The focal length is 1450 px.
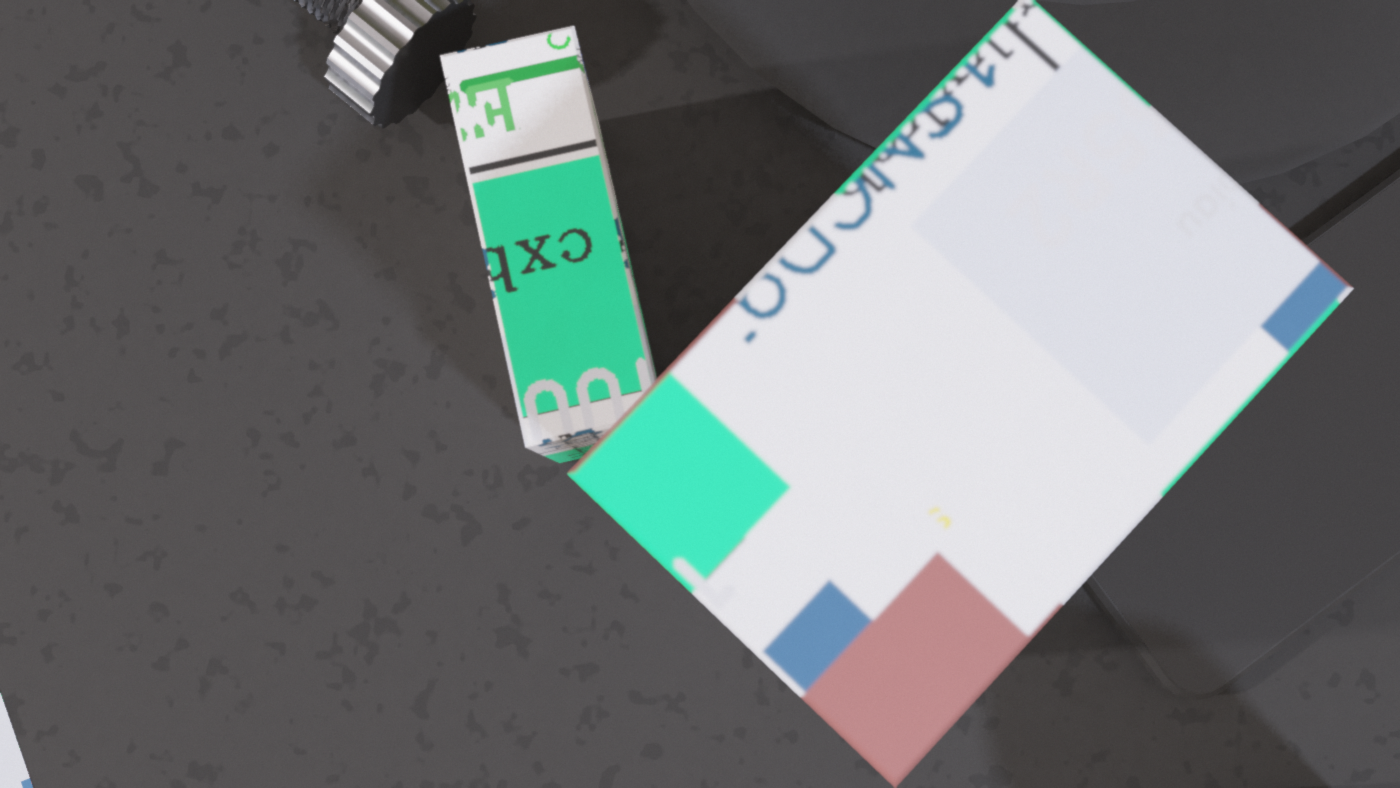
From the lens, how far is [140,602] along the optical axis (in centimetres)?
36.1

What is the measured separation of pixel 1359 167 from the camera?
1.214 ft

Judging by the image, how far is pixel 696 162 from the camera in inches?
14.59

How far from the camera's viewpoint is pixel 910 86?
0.36 meters

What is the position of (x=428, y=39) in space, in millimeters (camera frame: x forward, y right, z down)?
(345, -65, -84)

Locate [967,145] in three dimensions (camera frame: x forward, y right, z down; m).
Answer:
(0.205, 0.038, -0.035)

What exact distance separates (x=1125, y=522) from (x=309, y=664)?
8.97 inches

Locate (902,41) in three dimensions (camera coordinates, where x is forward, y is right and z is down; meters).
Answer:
(0.362, 0.050, -0.088)

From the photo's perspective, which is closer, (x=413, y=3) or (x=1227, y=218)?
(x=1227, y=218)

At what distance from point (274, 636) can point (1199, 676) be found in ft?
0.74

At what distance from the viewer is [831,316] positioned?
7.99 inches

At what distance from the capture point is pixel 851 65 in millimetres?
357

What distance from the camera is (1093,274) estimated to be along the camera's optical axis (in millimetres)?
203

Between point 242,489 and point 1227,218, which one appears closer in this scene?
point 1227,218

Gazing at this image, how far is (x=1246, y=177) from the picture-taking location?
35.1cm

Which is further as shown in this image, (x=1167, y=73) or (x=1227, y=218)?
(x=1167, y=73)

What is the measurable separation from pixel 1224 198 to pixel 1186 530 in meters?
0.17

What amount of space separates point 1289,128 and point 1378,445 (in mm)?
81

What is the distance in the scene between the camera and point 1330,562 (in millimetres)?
353

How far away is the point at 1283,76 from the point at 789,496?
0.740ft

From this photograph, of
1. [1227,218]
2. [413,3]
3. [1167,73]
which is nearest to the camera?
[1227,218]

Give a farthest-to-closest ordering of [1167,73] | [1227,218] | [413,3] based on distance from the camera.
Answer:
[1167,73] > [413,3] > [1227,218]

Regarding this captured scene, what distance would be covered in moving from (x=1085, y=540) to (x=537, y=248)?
0.455ft
